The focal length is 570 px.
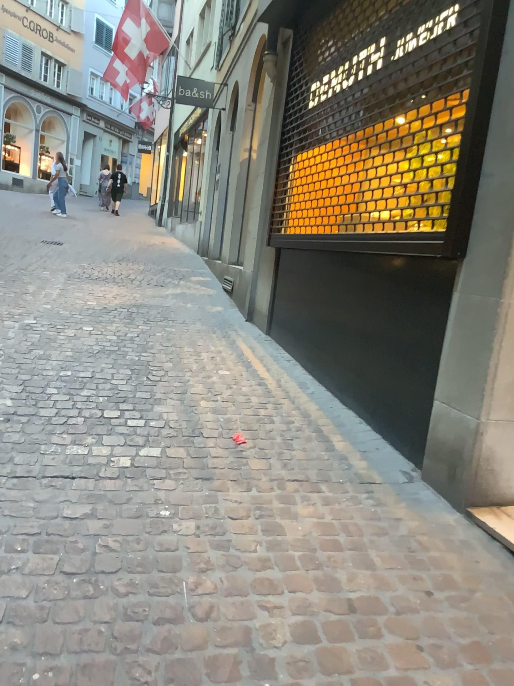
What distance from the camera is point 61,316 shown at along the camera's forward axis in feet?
16.0

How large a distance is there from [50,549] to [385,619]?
3.53 feet

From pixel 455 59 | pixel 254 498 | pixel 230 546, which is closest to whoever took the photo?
pixel 230 546

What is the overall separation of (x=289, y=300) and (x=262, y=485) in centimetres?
249

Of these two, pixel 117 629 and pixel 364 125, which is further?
pixel 364 125

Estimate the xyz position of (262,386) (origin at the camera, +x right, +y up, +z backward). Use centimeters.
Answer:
(4, -34, -381)

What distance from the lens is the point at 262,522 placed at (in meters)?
2.18

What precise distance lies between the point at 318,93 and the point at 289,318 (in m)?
1.74

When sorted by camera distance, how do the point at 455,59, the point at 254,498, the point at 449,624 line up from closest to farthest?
the point at 449,624
the point at 254,498
the point at 455,59

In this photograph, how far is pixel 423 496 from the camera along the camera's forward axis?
255 cm

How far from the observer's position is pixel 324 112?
4121mm

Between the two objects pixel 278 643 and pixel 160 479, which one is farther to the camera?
pixel 160 479

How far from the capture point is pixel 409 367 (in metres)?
2.90

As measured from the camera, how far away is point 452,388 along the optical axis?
2.52 meters

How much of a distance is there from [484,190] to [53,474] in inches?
84.6

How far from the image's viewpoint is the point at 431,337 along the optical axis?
2.76 metres

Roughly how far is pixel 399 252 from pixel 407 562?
162cm

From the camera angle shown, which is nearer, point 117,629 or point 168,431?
point 117,629

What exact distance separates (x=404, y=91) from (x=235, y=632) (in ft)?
8.70

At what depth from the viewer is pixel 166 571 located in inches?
71.5

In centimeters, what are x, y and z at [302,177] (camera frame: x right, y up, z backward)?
(35, 120, -432)

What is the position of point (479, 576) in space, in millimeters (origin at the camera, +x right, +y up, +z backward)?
(784, -845, -2004)

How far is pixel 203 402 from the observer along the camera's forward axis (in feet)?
11.0
